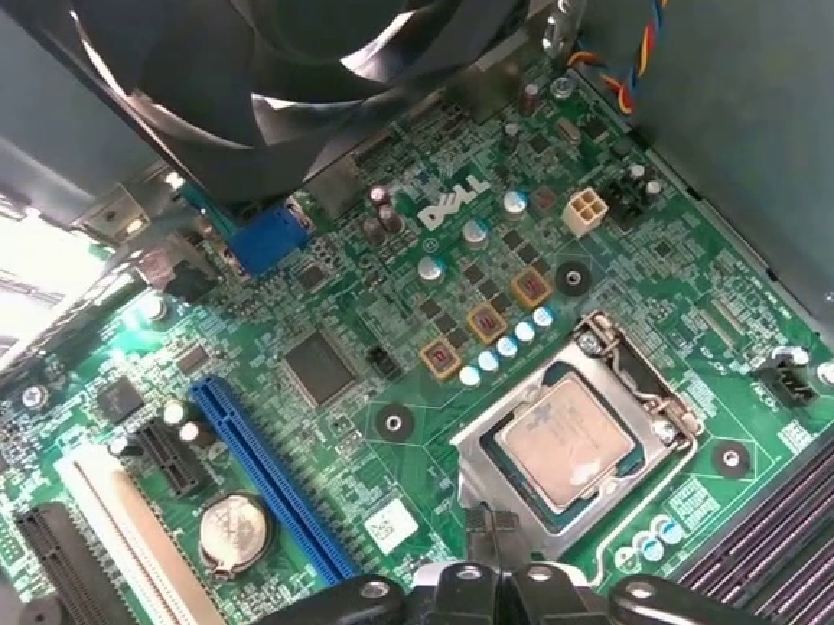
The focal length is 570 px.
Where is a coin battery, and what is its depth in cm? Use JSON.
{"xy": [231, 531], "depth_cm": 16.2}
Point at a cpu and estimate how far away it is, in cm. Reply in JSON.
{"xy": [573, 443], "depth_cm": 16.7}
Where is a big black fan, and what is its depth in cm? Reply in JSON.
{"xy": [331, 44], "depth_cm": 10.5}
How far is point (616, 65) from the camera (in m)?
0.19
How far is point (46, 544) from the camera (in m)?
0.16
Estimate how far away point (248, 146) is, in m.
0.12
